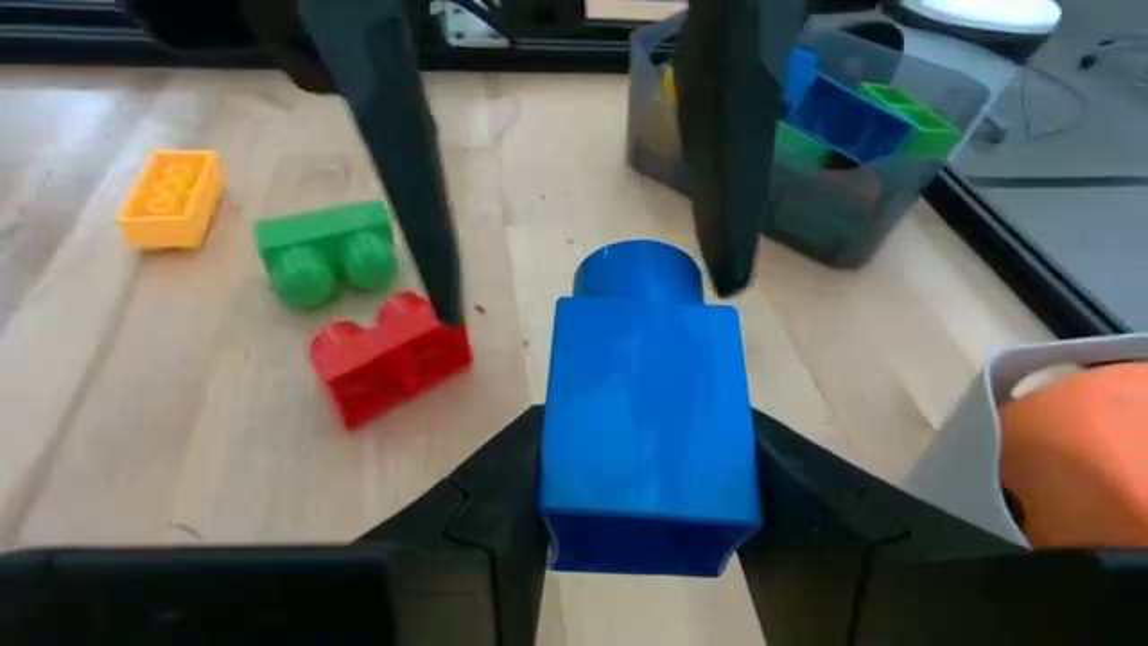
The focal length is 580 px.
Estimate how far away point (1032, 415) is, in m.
0.188
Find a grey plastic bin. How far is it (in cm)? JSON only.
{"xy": [834, 212], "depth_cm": 32.9}
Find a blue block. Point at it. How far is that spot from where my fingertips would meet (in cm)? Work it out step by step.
Where the fingertips would meet: at (632, 426), depth: about 10.9 cm
Blue block: at (648, 490), depth: about 7.9 cm
Ahead = object depth - fingertip depth = 7.9 - 10.9 = -3.0 cm
Right of the fingertips: about -0.1 cm
Down from the fingertips: about 0.4 cm
Distance = sqrt(ahead^2 + right^2 + down^2) = sqrt((-3.0)^2 + (-0.1)^2 + 0.4^2) = 3.0 cm
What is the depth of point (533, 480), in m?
0.077
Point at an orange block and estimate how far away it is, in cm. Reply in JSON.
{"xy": [173, 198], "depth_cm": 30.3}
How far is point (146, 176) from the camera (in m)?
0.309
